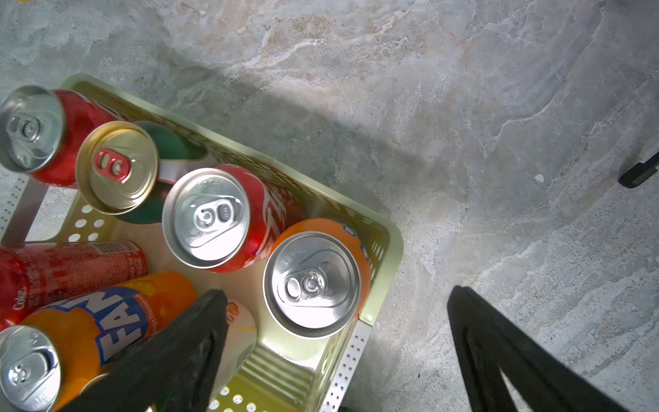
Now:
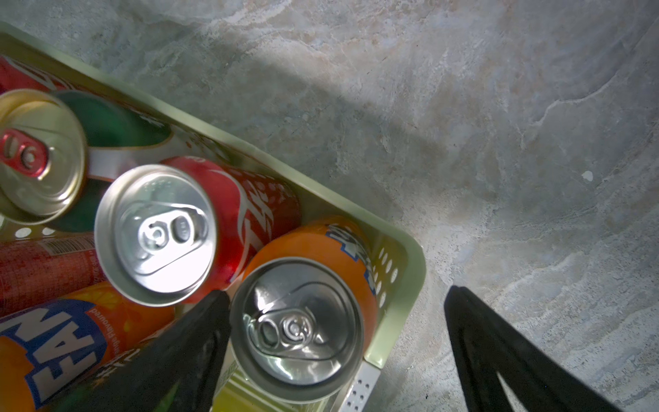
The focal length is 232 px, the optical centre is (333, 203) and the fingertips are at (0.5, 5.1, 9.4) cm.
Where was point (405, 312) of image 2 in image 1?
[389, 280]
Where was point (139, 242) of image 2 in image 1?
[193, 223]
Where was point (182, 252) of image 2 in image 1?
[224, 229]
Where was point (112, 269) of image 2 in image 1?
[172, 243]
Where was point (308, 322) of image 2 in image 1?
[321, 278]
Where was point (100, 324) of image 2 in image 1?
[143, 307]
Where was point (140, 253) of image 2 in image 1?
[193, 230]
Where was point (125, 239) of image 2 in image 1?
[182, 221]
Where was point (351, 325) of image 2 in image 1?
[352, 282]
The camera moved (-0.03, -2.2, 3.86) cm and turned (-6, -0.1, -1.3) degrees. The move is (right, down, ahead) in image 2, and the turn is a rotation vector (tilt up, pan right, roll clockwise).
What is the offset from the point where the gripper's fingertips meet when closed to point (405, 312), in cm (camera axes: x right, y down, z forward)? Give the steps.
Same point in image 1: (389, 280)
Lens distortion: small
Without the rotation = (389, 280) rotated by (6, 0.1, 1.3) degrees = (386, 255)
Parallax in y = 255 − 312 = -57 px
Pixels from centre = 255 − 203 = 52 px
Depth = (focal length × move down − pixels from centre × move ahead) ÷ parallax = (232 × (-2.2) − 52 × 3.86) ÷ (-57) = (-510.4 − 200.72) ÷ (-57) = -711.12 ÷ (-57) = 12.5 cm
Right of the camera ≈ 3.9 cm
Down from the camera ≈ 5.5 cm
From the fingertips = (right, down, depth) − fingertips = (3.9, 5.5, 12.5) − (0.5, 5.1, 9.4) = (3.4, 0.4, 3.1) cm
Between the fingers? no
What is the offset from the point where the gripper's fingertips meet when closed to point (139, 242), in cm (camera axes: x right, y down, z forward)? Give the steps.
Same point in image 1: (193, 223)
Lens distortion: small
Without the rotation = (193, 223) rotated by (6, 0.1, 1.3) degrees = (194, 195)
Parallax in x = 194 − 139 = 55 px
Pixels from centre = 194 − 333 = -139 px
Depth = (focal length × move right − pixels from centre × move ahead) ÷ parallax = (232 × (-0.03) − (-139) × 3.86) ÷ 55 = (-6.96 − (-536.54)) ÷ 55 = 529.58 ÷ 55 = 9.6 cm
Right of the camera = (x − centre x) × depth ÷ focal length = (139 − 333) × 9.6 ÷ 232 = -8.0 cm
Down from the camera = (y − centre y) × depth ÷ focal length = (242 − 203) × 9.6 ÷ 232 = 1.6 cm
From the fingertips = (right, down, depth) − fingertips = (-8.0, 1.6, 9.6) − (0.5, 5.1, 9.4) = (-8.5, -3.5, 0.2) cm
Between the fingers? no
